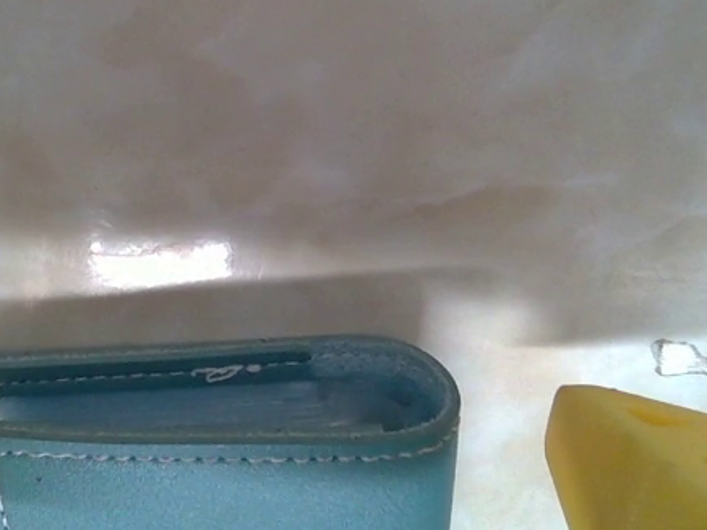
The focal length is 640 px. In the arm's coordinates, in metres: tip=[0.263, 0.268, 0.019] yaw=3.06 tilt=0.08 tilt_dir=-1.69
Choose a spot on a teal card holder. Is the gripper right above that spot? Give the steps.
Teal card holder: pixel (214, 470)
Spot straight below the gripper: (265, 418)
Error right in the picture ≈ -0.007 m
Error up in the picture ≈ -0.003 m
Picture right, in the arm's axes = (cos(yaw), sin(yaw)) = (cos(3.06), sin(3.06)) = (-0.997, 0.082)
Picture up, in the arm's axes = (-sin(yaw), cos(yaw)) = (-0.082, -0.997)
Move = error right · picture right + error up · picture up = -0.007 · (-0.997, 0.082) + (-0.003) · (-0.082, -0.997) = (0.007, 0.002) m
Goal = tip + move = (0.263, 0.268) + (0.007, 0.002) = (0.270, 0.270) m
Distance to move = √(0.007² + 0.002²) = 0.007 m
Lined up (within 0.02 m)? 0.007 < 0.02, so yes
